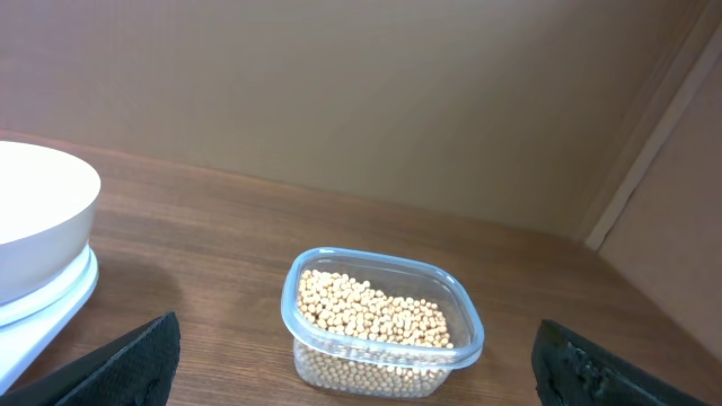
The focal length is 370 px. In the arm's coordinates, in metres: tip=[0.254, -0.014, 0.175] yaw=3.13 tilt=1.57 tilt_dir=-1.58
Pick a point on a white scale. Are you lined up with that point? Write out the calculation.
White scale: pixel (38, 314)
Where the gripper would land if it went straight down: below the picture
Error right in the picture ≈ -0.198 m
Error up in the picture ≈ 0.131 m
Picture right, in the arm's axes = (cos(yaw), sin(yaw)) = (cos(3.13), sin(3.13)) = (-1.000, 0.012)
Picture up, in the arm's axes = (-sin(yaw), cos(yaw)) = (-0.012, -1.000)
Move = error right · picture right + error up · picture up = -0.198 · (-1.000, 0.012) + 0.131 · (-0.012, -1.000) = (0.196, -0.133) m
New position = tip + move = (0.254, -0.014) + (0.196, -0.133) = (0.450, -0.147) m
Distance to move = √(0.196² + (-0.133)²) = 0.237 m
Lined up (within 0.02 m)? 0.237 ≥ 0.02, so no
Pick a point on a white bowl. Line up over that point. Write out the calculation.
White bowl: pixel (49, 179)
Where the gripper would land if it went straight down: below the picture
Error right in the picture ≈ -0.258 m
Error up in the picture ≈ 0.228 m
Picture right, in the arm's axes = (cos(yaw), sin(yaw)) = (cos(3.13), sin(3.13)) = (-1.000, 0.012)
Picture up, in the arm's axes = (-sin(yaw), cos(yaw)) = (-0.012, -1.000)
Move = error right · picture right + error up · picture up = -0.258 · (-1.000, 0.012) + 0.228 · (-0.012, -1.000) = (0.255, -0.231) m
New position = tip + move = (0.254, -0.014) + (0.255, -0.231) = (0.509, -0.245) m
Distance to move = √(0.255² + (-0.231)²) = 0.344 m
Lined up to begin with (within 0.02 m)? 0.344 ≥ 0.02, so no
